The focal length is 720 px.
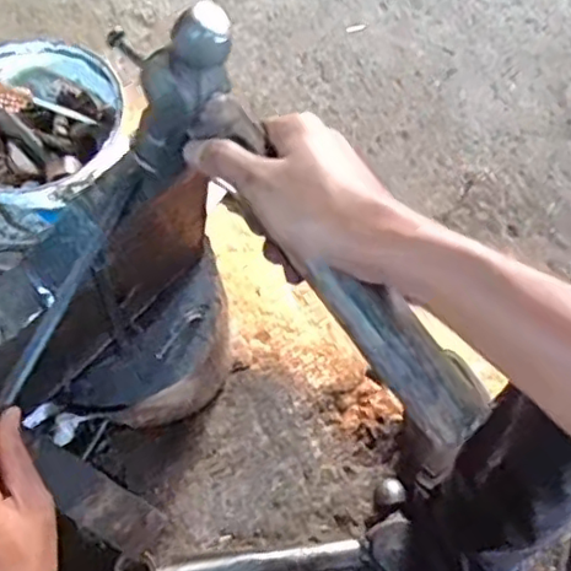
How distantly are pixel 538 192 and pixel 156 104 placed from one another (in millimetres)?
639

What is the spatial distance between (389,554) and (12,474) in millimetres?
404

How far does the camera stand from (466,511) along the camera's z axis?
0.602 m

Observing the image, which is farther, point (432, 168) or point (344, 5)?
point (344, 5)

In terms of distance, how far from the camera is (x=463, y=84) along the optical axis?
1008 mm

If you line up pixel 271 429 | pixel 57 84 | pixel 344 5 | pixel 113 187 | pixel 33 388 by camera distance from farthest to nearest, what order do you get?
1. pixel 344 5
2. pixel 57 84
3. pixel 271 429
4. pixel 33 388
5. pixel 113 187

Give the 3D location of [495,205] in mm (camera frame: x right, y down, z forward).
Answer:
(268, -102, 905)

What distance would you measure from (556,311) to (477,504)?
322 millimetres

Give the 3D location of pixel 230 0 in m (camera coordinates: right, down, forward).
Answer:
(-0.084, -0.435, 1.089)

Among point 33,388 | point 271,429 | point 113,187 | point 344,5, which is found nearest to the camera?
point 113,187

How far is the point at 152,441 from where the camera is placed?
0.754 meters

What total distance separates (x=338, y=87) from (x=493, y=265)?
0.728 m

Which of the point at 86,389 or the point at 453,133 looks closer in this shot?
the point at 86,389

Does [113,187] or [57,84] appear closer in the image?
[113,187]

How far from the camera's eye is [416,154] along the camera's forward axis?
94.9 centimetres

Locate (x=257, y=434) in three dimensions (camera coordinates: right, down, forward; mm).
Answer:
(-30, 157, 764)

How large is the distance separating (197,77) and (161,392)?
0.310 m

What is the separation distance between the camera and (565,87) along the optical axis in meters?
0.998

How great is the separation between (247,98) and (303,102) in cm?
7.9

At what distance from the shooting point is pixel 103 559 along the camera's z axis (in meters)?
0.678

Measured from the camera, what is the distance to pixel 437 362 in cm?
39.6

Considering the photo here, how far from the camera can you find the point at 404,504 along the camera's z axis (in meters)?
0.690

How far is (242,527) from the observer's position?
2.366 feet
